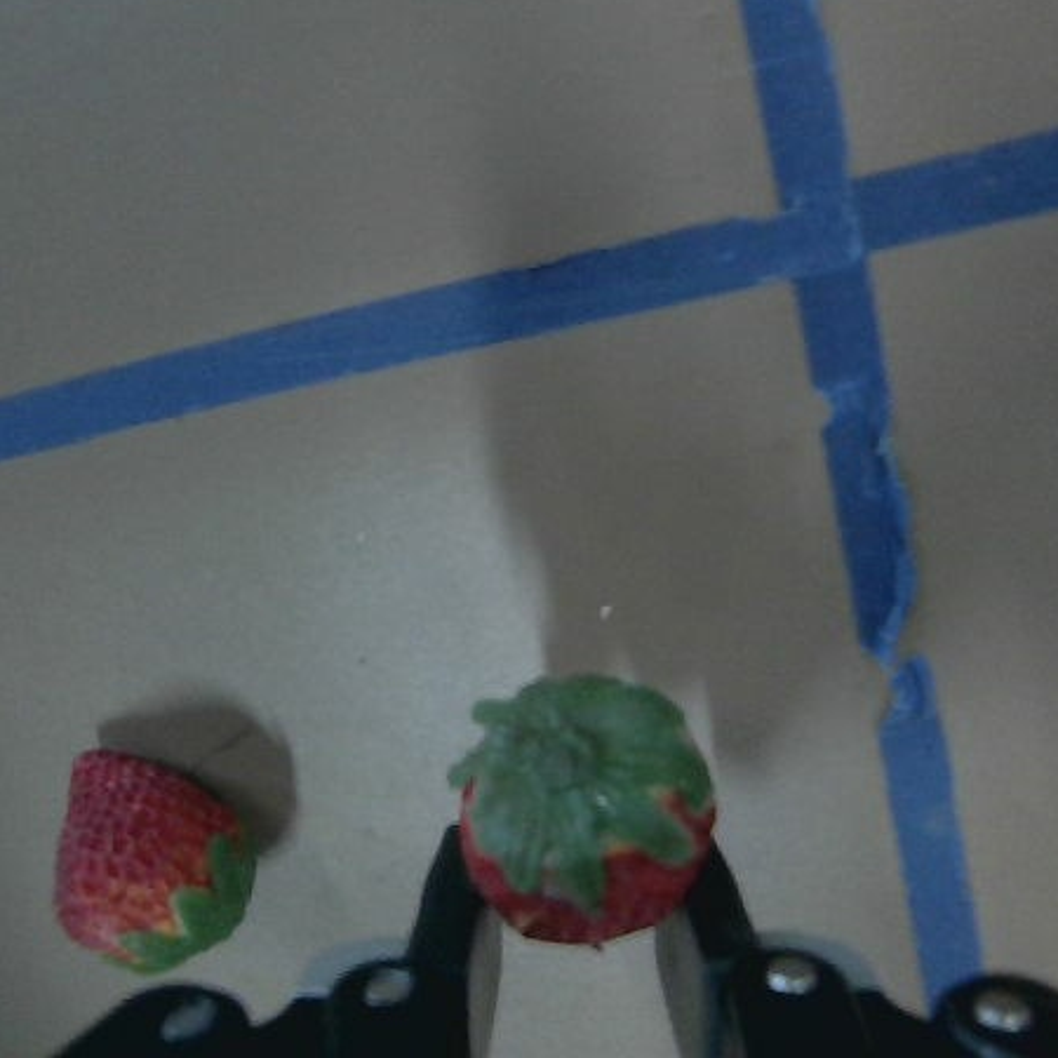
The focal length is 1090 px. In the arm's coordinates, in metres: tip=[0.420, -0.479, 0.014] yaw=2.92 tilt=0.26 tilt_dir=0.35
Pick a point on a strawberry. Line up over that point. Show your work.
Strawberry: at (584, 814)
Where the gripper would land: (588, 822)
Offset right in the picture ≈ 0.005 m
Offset up in the picture ≈ 0.026 m
Picture right, in the arm's axes = (cos(yaw), sin(yaw)) = (cos(2.92), sin(2.92)) = (-0.976, 0.220)
Picture up, in the arm's axes = (-sin(yaw), cos(yaw)) = (-0.220, -0.976)
Move = offset right × picture right + offset up × picture up = 0.005 × (-0.976, 0.220) + 0.026 × (-0.220, -0.976) = (-0.011, -0.024) m
Goal = tip + move = (0.420, -0.479) + (-0.011, -0.024) = (0.409, -0.503) m
Length of the move = √((-0.011)² + (-0.024)²) = 0.026 m
Lined up to begin with (within 0.02 m)? 0.026 ≥ 0.02, so no
